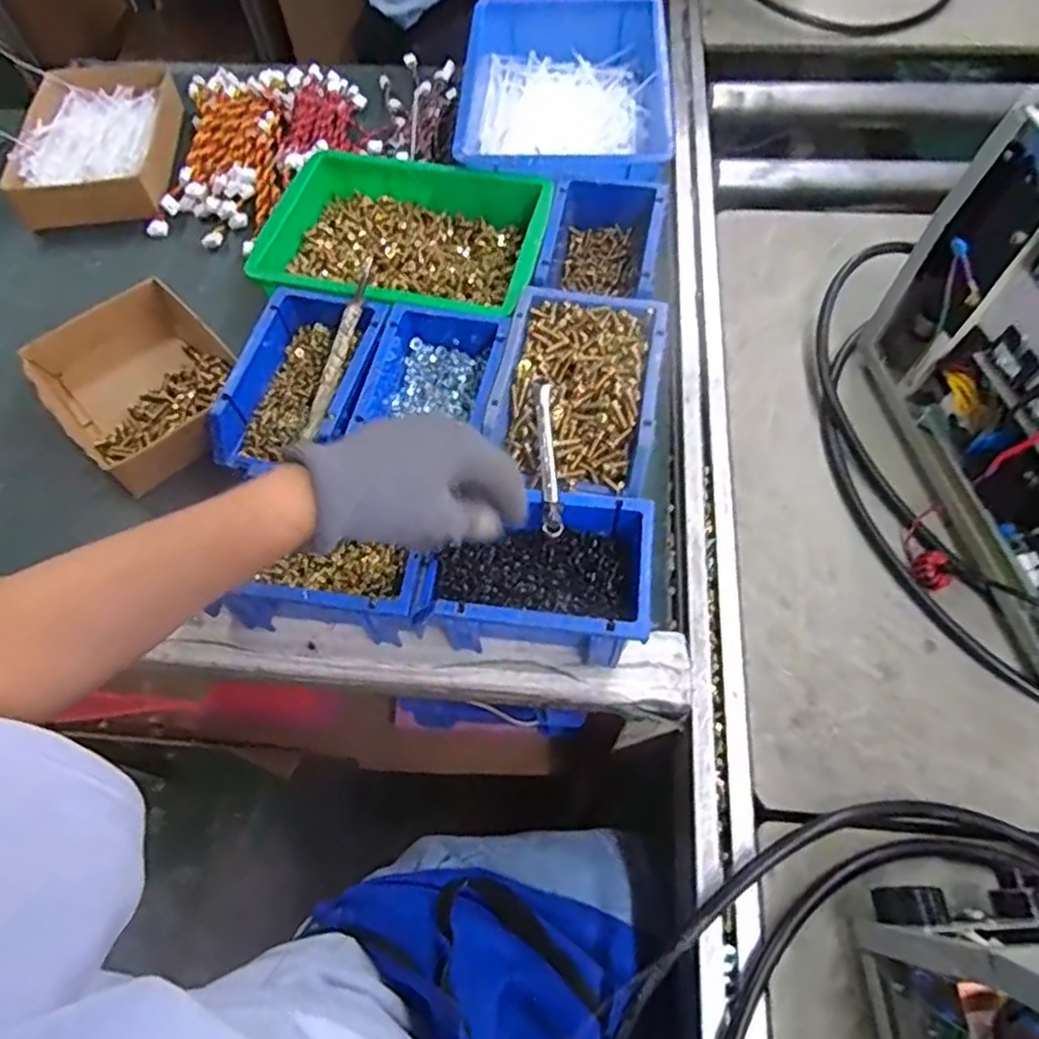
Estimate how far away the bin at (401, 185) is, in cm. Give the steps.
Edge pixels: (269, 218), (541, 248)
Actual span ≈ 25.7 cm
Apparent span = √((541 − 269)² + (248 − 218)²) = 274 px
Focal length ≈ 670 px
Distance from the camera = focal length × actual span / apparent span = 670 × 25.7 / 274 = 62.8 cm
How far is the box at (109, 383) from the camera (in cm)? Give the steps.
Edge pixels: (81, 313), (196, 460)
Actual span ≈ 16.4 cm
Apparent span = √((196 − 81)² + (460 − 313)²) = 187 px
Distance from the camera = focal length × actual span / apparent span = 670 × 16.4 / 187 = 58.8 cm
